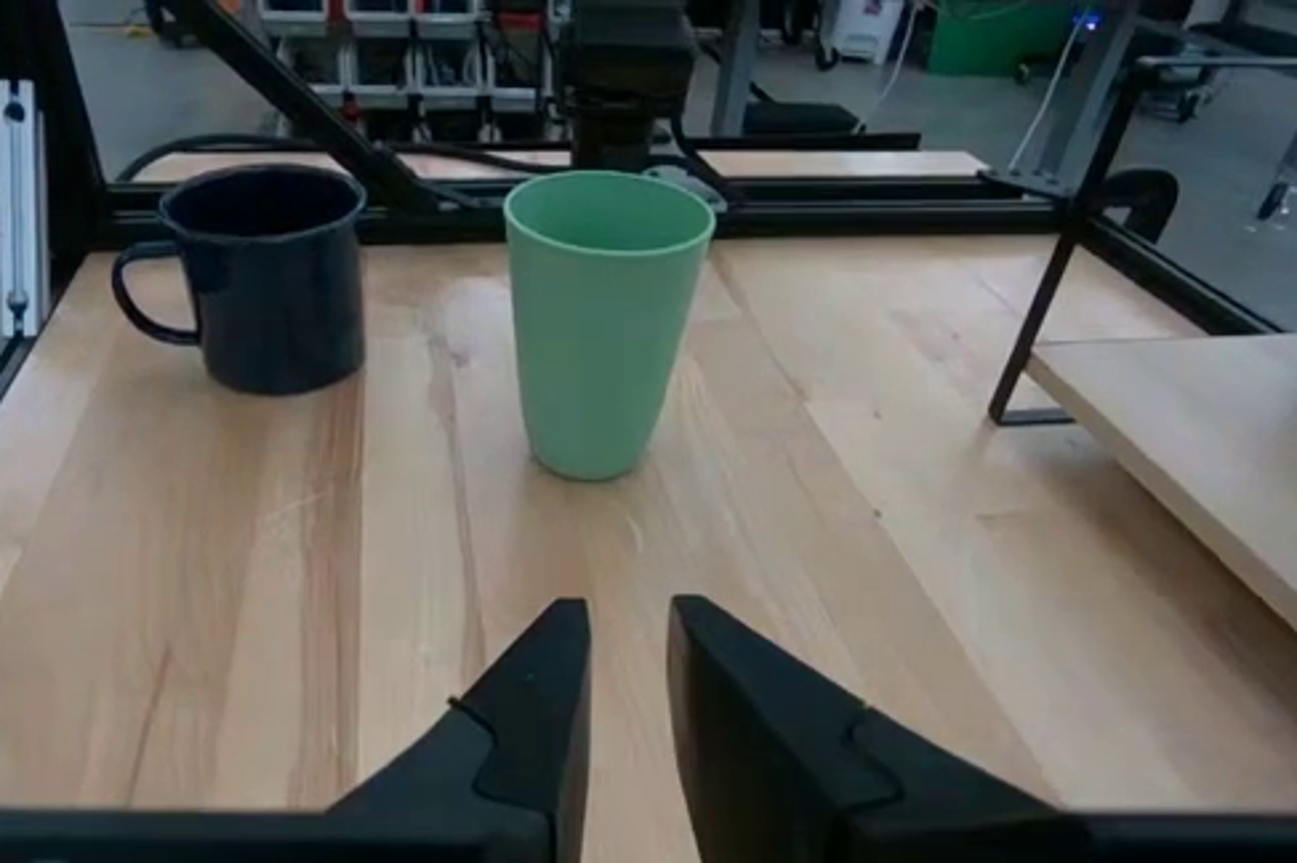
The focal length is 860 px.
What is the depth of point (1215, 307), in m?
0.544
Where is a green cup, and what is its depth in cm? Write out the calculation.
Position in the image: (611, 230)
Edges: (608, 171), (608, 478)
Size in the image = 478 - 171 = 307 px
True size ~ 13.7 cm
Distance from the camera = focal length * true size / size in the image = 860 * 13.7 / 307 = 38.4 cm
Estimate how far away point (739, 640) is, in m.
0.089
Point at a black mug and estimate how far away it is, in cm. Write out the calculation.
Position in the image: (257, 217)
Edges: (238, 169), (238, 390)
Size in the image = 390 - 169 = 221 px
True size ~ 11.8 cm
Distance from the camera = focal length * true size / size in the image = 860 * 11.8 / 221 = 45.9 cm
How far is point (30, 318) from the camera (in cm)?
48.7
